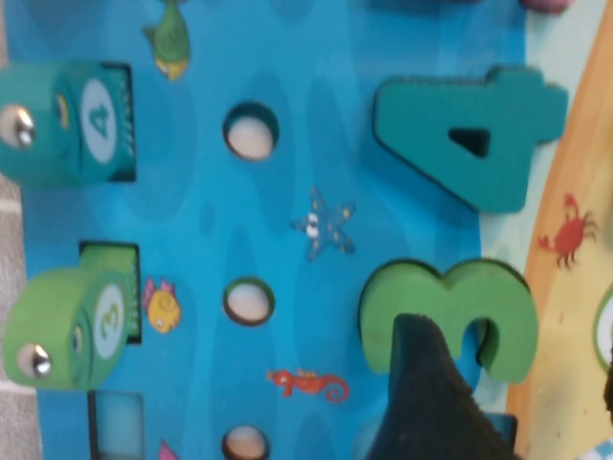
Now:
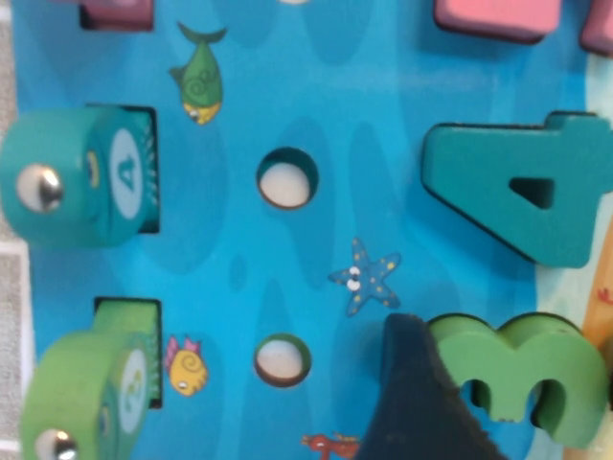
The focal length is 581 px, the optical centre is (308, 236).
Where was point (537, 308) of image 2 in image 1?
[481, 254]
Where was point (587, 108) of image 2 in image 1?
[526, 62]
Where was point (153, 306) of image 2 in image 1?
[132, 250]
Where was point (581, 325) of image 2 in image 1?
[523, 270]
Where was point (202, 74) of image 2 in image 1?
[171, 32]
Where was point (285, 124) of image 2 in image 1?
[248, 80]
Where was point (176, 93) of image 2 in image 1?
[149, 50]
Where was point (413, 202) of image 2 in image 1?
[366, 154]
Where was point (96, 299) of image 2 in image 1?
[81, 243]
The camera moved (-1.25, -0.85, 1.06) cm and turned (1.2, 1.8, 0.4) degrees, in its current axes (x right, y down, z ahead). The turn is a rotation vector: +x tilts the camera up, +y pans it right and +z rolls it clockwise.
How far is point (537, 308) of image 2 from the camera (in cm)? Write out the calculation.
Same point in image 1: (481, 254)
Lens distortion: small
With the camera's turn undone = (481, 254) rotated by (-1.2, -1.8, -0.4) degrees = (462, 265)
Disparity in x = 462 − 537 = -75 px
Pixels from centre = 462 − 308 = 154 px
Depth = (focal length × move right − pixels from centre × move ahead) ÷ disparity = (581 × (-1.25) − 154 × 1.06) ÷ (-75) = (-726.25 − 163.24) ÷ (-75) = -889.49 ÷ (-75) = 11.9 cm
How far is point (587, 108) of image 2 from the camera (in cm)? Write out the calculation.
Same point in image 1: (526, 62)
Lens distortion: small
With the camera's turn undone = (526, 62) rotated by (-1.2, -1.8, -0.4) degrees = (503, 76)
Disparity in x = 503 − 587 = -84 px
Pixels from centre = 503 − 308 = 195 px
Depth = (focal length × move right − pixels from centre × move ahead) ÷ disparity = (581 × (-1.25) − 195 × 1.06) ÷ (-84) = (-726.25 − 206.7) ÷ (-84) = -932.95 ÷ (-84) = 11.1 cm
